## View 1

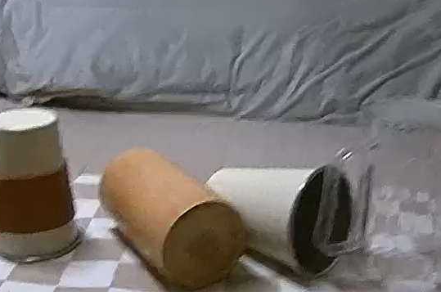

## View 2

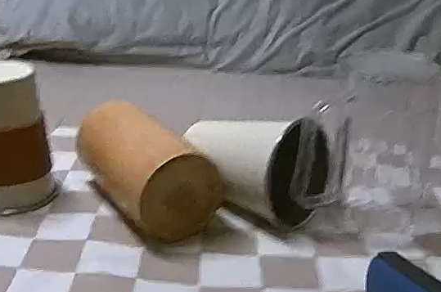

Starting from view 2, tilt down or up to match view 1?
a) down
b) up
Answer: b) up
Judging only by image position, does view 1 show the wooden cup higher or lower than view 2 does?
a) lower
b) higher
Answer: a) lower
